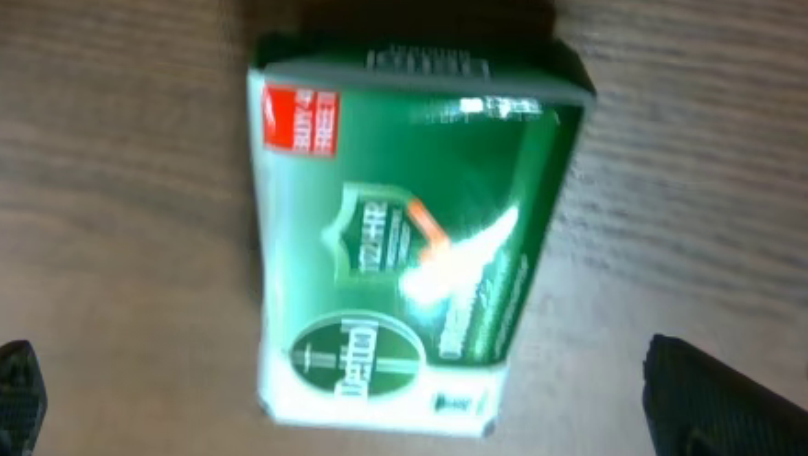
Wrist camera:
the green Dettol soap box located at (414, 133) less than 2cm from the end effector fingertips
No.
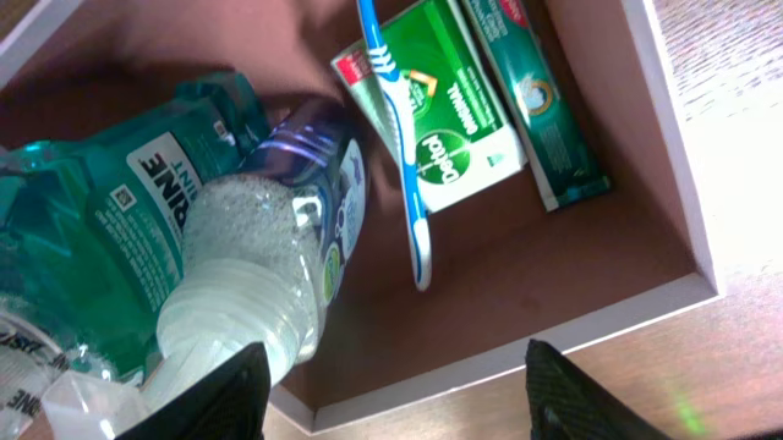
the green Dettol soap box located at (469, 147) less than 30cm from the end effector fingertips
Yes.
